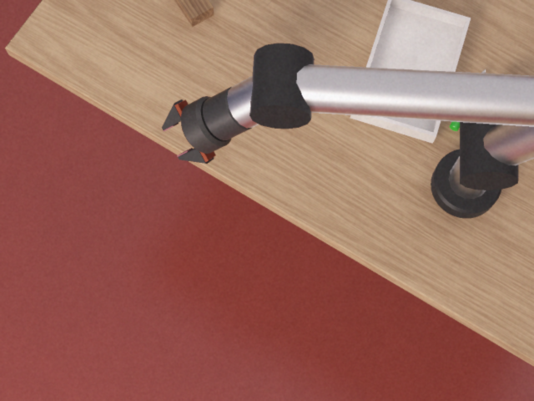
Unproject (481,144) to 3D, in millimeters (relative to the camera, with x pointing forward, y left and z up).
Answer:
(1218, -292, 75)

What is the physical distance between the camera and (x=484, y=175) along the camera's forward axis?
1.218 meters

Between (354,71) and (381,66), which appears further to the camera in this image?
(381,66)

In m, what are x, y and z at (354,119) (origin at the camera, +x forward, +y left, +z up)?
(1.434, -0.139, 0.130)

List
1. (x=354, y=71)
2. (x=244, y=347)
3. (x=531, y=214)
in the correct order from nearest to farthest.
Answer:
(x=354, y=71) < (x=531, y=214) < (x=244, y=347)

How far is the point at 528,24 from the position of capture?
1487 mm

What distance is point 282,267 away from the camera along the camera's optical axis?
2258 mm

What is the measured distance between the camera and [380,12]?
1491 millimetres

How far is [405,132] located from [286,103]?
35.0 cm

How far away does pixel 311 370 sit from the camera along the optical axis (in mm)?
2183

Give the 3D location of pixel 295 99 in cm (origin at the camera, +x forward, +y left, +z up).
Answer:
(113.3, -3.6, 12.7)

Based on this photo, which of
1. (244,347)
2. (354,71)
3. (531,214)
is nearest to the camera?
(354,71)

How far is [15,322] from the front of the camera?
7.254ft

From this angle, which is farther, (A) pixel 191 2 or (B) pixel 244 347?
(B) pixel 244 347

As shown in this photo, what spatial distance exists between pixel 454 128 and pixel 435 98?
334 mm

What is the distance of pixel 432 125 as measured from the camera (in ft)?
4.689

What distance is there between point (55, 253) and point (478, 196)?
1.251 meters

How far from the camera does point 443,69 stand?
1458 millimetres

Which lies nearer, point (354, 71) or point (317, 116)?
point (354, 71)

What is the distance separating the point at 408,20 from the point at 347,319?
946mm

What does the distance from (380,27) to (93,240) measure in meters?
1.100

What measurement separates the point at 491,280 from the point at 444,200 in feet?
0.461

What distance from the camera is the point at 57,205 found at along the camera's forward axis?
7.545 feet
